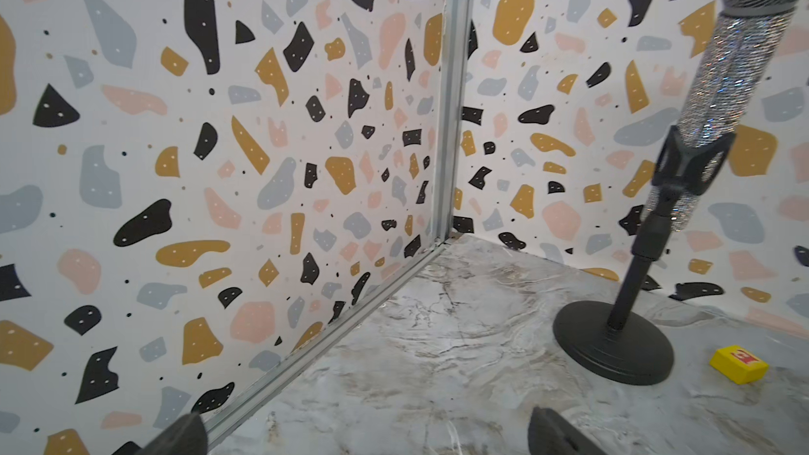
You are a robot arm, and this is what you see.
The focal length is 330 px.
> Compute the distance along the gripper's forward axis from the finger tips to the tiny yellow cube. No need to be exact.
178 millimeters
> For alignment with the tiny yellow cube, what lateral step should the arm take? No need to be exact.
Right: 372 millimeters
